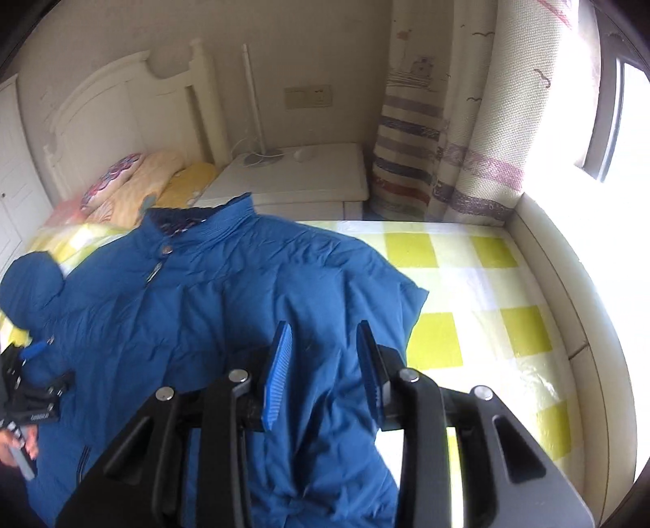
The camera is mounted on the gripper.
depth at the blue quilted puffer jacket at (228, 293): 195 mm
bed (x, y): (467, 284)
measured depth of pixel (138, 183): 730 mm
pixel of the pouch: Not in view
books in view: False
